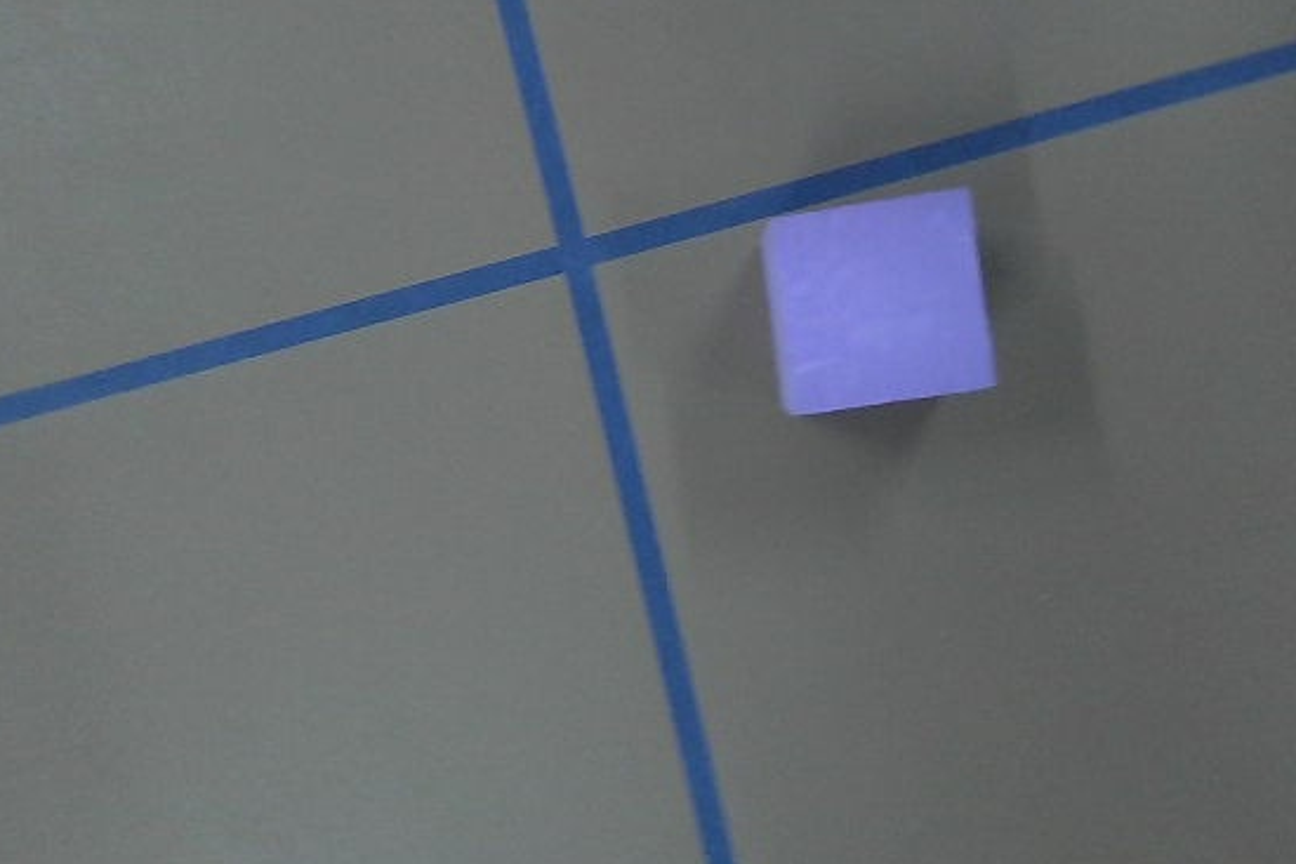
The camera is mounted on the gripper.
Does a 4 inches opening suffice to grasp the purple block located at (875,283) across its width? True or false?
Answer:
true
i need the depth for the purple block located at (875,283)
Answer:
12.8 inches
